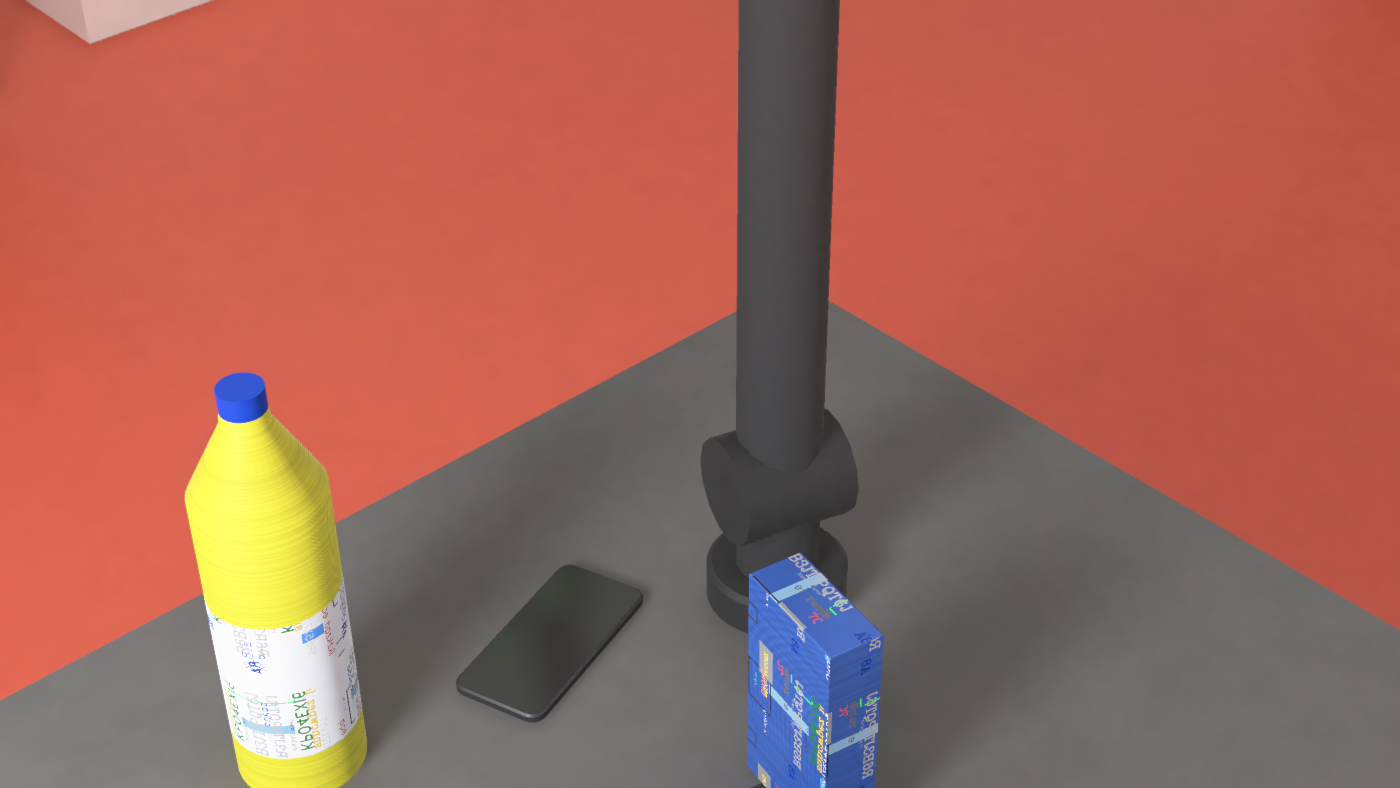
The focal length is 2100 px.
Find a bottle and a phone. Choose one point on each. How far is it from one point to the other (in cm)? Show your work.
Bottle: pixel (275, 597), depth ≈ 129.6 cm
Phone: pixel (549, 643), depth ≈ 151.0 cm
Offset in the image plane ≈ 16.3 cm
Depth offset = 151.0 - 129.6 = 21.4 cm
Distance = √(offset in the image plane² + depth offset²) = √(16.3² + 21.4²) = 26.9 cm
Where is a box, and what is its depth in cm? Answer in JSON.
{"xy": [810, 681], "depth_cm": 128.9}
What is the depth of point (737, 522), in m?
1.47
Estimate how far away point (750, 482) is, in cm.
144.6
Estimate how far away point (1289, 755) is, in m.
1.43
